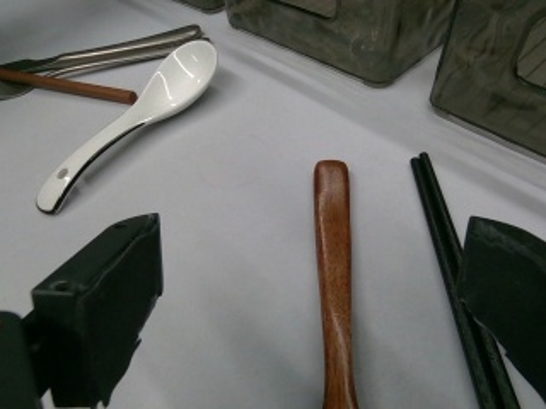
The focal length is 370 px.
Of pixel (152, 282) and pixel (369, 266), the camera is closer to pixel (152, 282).
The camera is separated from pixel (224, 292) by 0.14 m.
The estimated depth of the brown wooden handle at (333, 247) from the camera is 0.14 m.
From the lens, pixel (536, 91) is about 0.15 m away.
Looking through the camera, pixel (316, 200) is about 0.16 m away.
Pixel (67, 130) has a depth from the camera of 0.23 m.
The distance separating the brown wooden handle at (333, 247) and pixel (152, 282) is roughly 0.08 m.
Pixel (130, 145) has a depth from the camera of 0.21 m.
